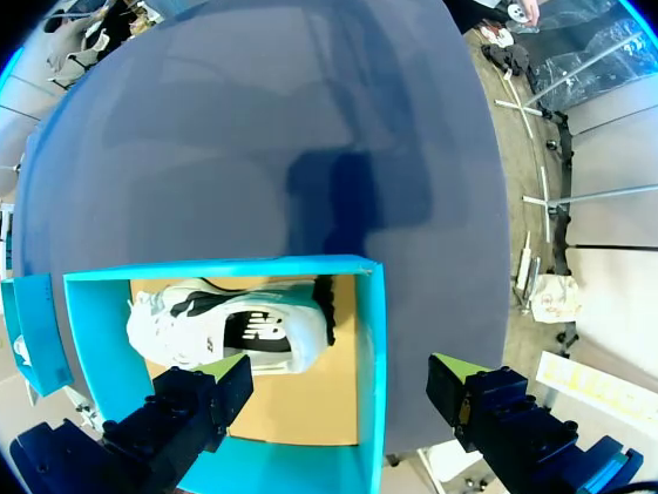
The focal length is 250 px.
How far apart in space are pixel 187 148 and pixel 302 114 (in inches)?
7.05

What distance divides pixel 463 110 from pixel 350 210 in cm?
24.9

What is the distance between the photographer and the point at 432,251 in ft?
0.991

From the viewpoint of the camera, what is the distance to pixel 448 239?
30.2 cm

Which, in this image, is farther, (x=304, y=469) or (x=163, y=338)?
(x=304, y=469)

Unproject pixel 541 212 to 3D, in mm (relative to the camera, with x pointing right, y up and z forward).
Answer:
(1247, 231, 1061)

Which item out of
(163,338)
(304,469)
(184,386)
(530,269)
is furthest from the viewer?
(530,269)

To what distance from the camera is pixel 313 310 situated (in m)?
0.219

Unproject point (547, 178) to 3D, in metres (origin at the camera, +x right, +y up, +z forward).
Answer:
(1.348, 0.462, 1.058)

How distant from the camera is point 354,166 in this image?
1.001 ft

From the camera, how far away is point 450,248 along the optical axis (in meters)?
0.302

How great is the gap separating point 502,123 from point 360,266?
5.033 feet

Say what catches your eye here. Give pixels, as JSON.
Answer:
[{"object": "shoe", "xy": [232, 327]}]

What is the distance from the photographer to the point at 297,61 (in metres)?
0.309

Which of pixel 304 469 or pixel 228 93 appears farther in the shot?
pixel 228 93

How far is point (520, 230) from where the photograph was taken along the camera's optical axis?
1.066m

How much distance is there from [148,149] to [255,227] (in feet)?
0.836

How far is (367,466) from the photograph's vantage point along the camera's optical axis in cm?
19.3
